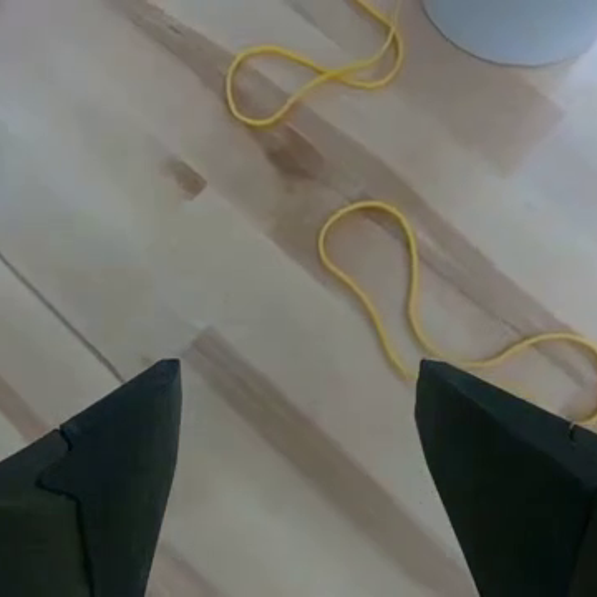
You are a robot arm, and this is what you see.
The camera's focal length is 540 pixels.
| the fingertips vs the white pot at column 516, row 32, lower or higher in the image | lower |
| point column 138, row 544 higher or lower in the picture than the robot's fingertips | lower |
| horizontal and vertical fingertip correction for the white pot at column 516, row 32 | 9.4 centimetres right and 8.0 centimetres up |
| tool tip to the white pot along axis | 14.6 centimetres |
